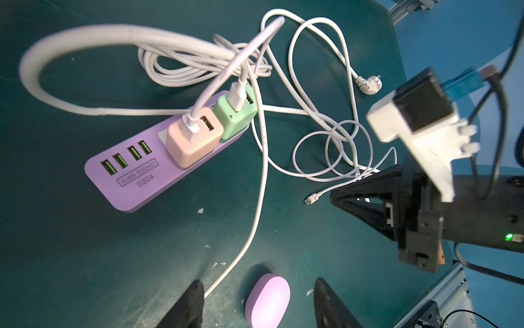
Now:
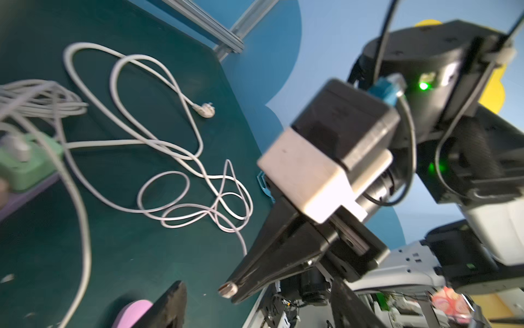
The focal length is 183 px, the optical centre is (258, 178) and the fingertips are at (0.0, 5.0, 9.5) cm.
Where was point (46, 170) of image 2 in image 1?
[245, 123]
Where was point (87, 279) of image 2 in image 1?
[252, 238]
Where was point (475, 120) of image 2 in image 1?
out of view
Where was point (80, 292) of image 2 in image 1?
[245, 247]
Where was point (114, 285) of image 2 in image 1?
[260, 249]
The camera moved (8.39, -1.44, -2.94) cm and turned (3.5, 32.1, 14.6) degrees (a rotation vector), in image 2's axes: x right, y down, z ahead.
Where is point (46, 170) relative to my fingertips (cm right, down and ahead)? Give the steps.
Match in image 1: (245, 123)
Lens distortion: small
Corrected for the turn = (245, 123) rotated by (-3.5, -32.1, -14.6) degrees = (110, 144)
Disparity in x = 110 - 46 = 64 px
Pixels from centre = 110 - 258 = -148 px
Depth = (focal length * move right - pixels from centre * move ahead) / disparity = (183 * 8.39 - (-148) * (-2.94)) / 64 = (1535.37 - 435.12) / 64 = 1100.25 / 64 = 17.2 cm
Right of the camera = (x - centre x) * depth / focal length = (46 - 258) * 17.2 / 183 = -19.9 cm
Down from the camera = (y - centre y) * depth / focal length = (170 - 178) * 17.2 / 183 = -0.8 cm
Offset = (right, down, depth) - fingertips = (-19.9, -0.8, 17.2) - (0.0, 5.0, 9.5) = (-19.9, -5.8, 7.7) cm
Between the fingers? no
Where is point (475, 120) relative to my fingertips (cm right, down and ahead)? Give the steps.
Match in image 1: out of view, so can't triangulate
Depth ≈ 12.2 cm
Right of the camera ≈ 14.5 cm
Down from the camera ≈ -3.7 cm
Offset = (right, down, depth) - fingertips = (14.5, -3.7, 12.2) - (0.0, 5.0, 9.5) = (14.5, -8.7, 2.7) cm
Between the fingers? no
